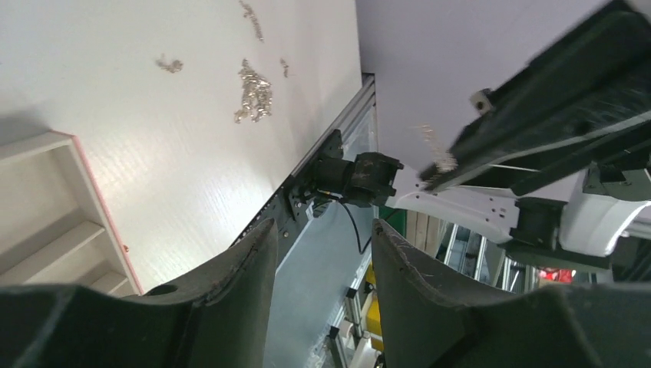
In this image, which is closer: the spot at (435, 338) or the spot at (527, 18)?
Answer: spot at (435, 338)
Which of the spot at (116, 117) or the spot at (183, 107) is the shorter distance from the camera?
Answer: spot at (116, 117)
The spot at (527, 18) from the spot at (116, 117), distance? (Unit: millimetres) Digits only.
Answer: 656
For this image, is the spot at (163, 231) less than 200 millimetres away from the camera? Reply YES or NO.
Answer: NO.
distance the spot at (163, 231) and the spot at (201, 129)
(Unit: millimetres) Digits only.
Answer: 113
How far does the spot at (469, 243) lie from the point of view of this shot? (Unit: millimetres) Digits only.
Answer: 4390
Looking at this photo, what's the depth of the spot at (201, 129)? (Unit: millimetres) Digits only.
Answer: 355
